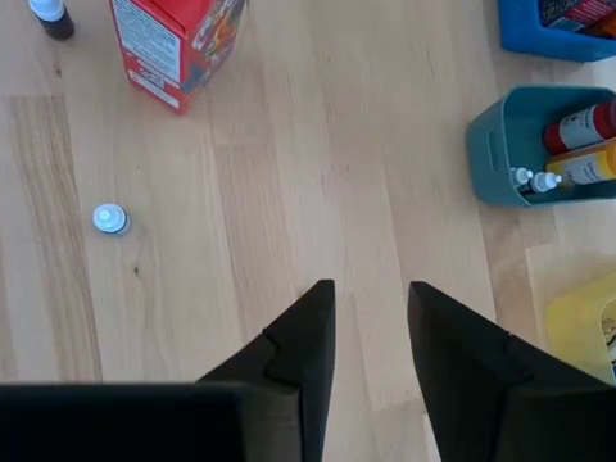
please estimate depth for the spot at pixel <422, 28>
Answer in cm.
approx. 38.4 centimeters
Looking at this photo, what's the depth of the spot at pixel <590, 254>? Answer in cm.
approx. 42.2 centimeters
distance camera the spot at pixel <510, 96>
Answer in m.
approx. 0.347 meters
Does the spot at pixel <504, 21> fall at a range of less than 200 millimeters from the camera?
no
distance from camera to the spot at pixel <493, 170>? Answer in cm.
approx. 34.6 centimeters
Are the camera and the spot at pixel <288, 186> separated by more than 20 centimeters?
yes
